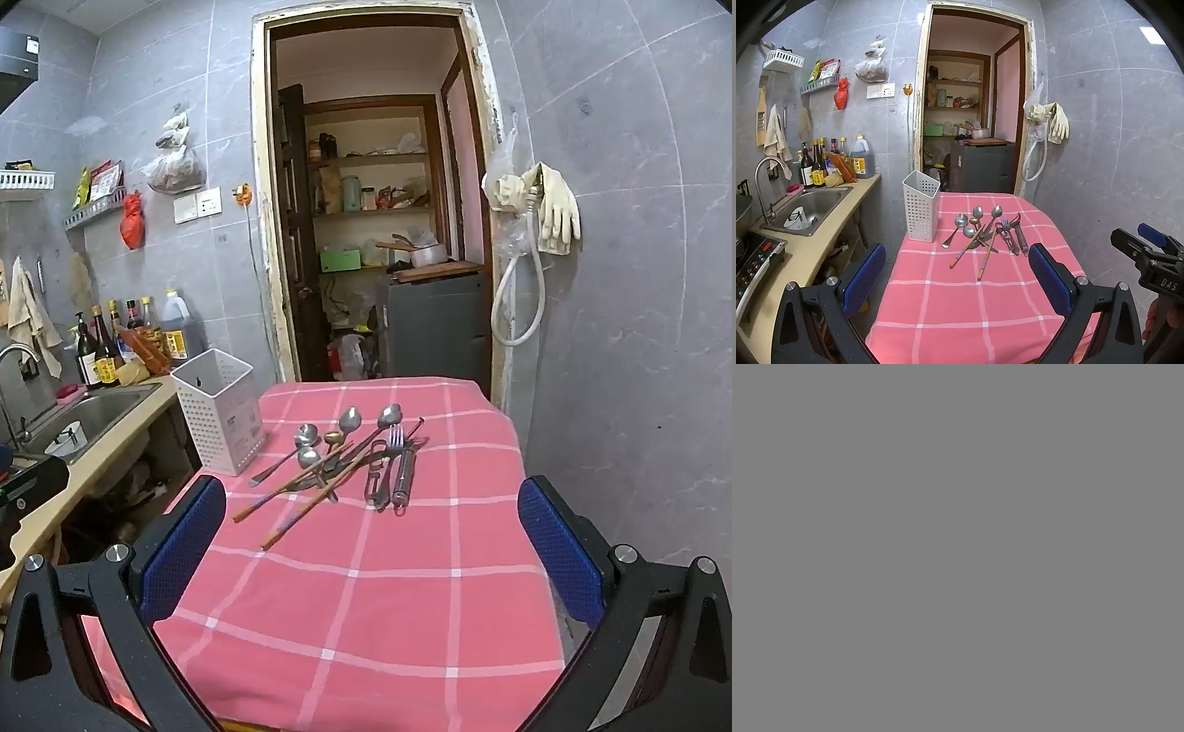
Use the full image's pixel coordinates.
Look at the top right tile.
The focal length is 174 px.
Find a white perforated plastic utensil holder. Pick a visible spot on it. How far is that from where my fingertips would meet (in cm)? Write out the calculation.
Where the fingertips would meet: at (957, 240), depth ≈ 13.1 cm
White perforated plastic utensil holder: at (922, 207), depth ≈ 41.6 cm
Ahead = object depth - fingertip depth = 41.6 - 13.1 = 28.5 cm
Right of the fingertips ≈ -8.6 cm
Down from the fingertips ≈ -0.5 cm
Distance = √(ahead² + right² + down²) = √(28.5² + (-8.6)² + (-0.5)²) = 29.8 cm
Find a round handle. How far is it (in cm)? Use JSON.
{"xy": [1021, 237], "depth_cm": 46.2}
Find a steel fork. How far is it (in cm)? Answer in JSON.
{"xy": [1006, 224], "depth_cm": 55.2}
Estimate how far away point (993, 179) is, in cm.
154.5
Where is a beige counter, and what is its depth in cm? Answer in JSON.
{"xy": [820, 237], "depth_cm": 39.1}
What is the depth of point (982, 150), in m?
1.42
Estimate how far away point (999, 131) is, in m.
1.87
